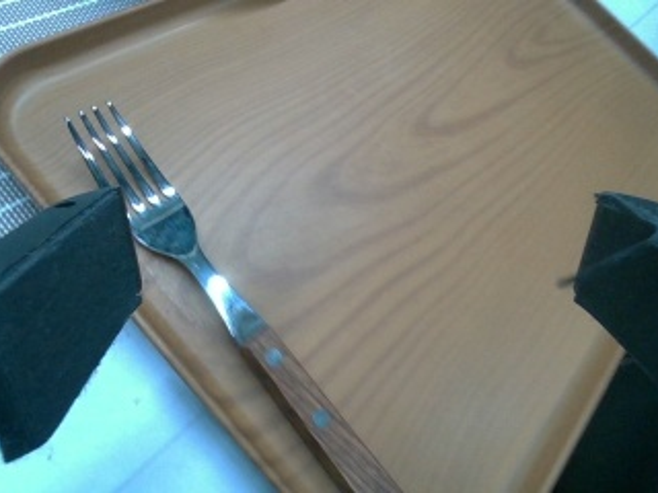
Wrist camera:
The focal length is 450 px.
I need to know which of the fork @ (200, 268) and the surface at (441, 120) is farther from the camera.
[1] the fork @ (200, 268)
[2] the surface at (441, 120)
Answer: [2]
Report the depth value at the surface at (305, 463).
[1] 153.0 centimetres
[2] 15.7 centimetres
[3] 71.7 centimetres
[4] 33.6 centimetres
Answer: [2]
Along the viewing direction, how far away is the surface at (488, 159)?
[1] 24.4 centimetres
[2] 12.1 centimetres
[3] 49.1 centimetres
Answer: [1]
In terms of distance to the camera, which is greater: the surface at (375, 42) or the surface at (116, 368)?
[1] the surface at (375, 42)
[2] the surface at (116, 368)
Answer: [1]
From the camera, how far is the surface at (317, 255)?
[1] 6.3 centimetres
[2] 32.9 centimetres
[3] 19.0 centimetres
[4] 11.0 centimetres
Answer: [3]
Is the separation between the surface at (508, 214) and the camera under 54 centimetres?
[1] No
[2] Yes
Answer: [2]
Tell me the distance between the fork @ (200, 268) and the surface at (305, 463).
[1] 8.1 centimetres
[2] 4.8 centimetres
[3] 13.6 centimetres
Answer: [1]
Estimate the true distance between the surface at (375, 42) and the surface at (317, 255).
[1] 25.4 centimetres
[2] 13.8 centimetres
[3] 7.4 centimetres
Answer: [2]
